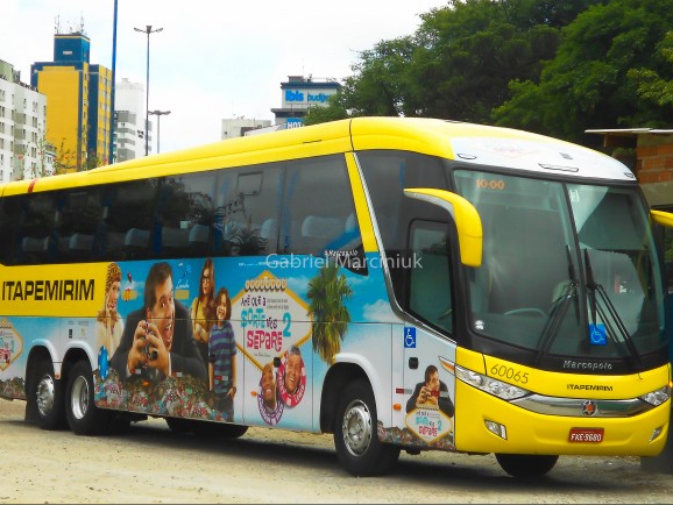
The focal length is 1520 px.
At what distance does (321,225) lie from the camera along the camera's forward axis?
1579 centimetres

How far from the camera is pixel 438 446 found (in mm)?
14001

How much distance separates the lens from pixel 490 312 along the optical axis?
13.8 meters

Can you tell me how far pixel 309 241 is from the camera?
52.8ft

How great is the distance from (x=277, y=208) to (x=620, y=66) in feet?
77.2

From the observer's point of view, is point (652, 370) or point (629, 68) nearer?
point (652, 370)

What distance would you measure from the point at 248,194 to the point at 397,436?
13.5ft

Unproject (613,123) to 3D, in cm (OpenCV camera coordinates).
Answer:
(707, -329, 3896)

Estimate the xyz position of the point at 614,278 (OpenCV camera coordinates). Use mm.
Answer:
(2616, 247, 14346)

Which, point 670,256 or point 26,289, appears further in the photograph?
point 26,289

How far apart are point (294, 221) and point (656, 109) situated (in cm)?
2284

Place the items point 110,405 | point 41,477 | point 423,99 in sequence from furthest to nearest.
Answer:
point 423,99, point 110,405, point 41,477

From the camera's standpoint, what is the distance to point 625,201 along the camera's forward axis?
49.0 ft

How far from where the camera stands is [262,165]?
56.4 ft

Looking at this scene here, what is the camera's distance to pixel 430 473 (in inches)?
634

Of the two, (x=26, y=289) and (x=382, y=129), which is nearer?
(x=382, y=129)

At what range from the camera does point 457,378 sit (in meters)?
13.8

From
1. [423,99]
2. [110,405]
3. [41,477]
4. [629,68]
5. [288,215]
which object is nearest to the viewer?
[41,477]

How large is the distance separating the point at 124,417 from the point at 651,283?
30.9ft

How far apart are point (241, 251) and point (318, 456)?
2789 mm

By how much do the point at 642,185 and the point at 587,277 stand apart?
15.0 ft

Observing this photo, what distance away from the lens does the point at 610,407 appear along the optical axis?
45.8 ft

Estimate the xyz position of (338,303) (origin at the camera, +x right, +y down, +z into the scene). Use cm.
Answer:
(2, 52, 1563)
